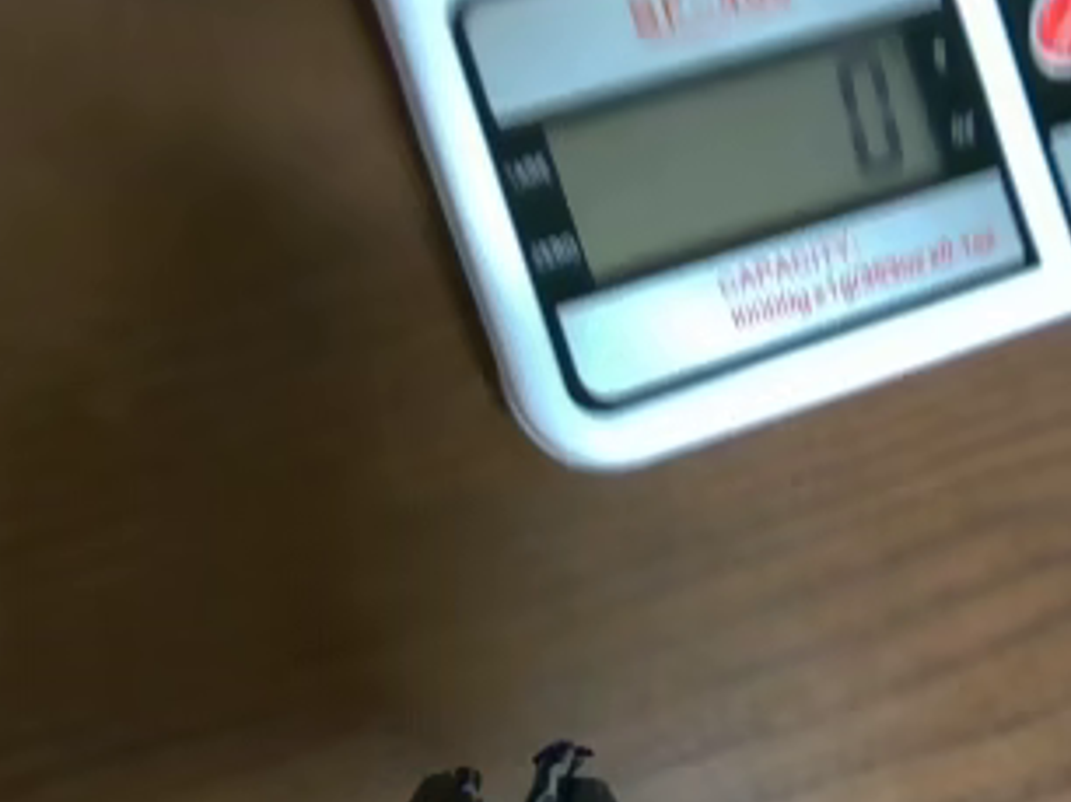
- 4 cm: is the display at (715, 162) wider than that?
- No.
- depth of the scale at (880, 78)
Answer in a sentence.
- The scale at (880, 78) appears at a camera distance of 15.0 cm.
